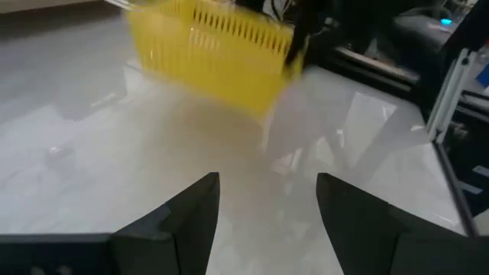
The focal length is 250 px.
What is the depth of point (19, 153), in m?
0.20
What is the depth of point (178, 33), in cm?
21.3
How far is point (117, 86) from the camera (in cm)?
29.1
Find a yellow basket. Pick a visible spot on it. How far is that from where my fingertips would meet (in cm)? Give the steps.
Where the fingertips would meet: at (269, 183), depth ≈ 11.0 cm
Yellow basket: at (214, 50), depth ≈ 21.2 cm
Ahead = object depth − fingertip depth = 21.2 − 11.0 = 10.2 cm
Right of the fingertips ≈ -3.8 cm
Down from the fingertips ≈ -9.6 cm
Distance = √(ahead² + right² + down²) = √(10.2² + (-3.8)² + (-9.6)²) = 14.5 cm
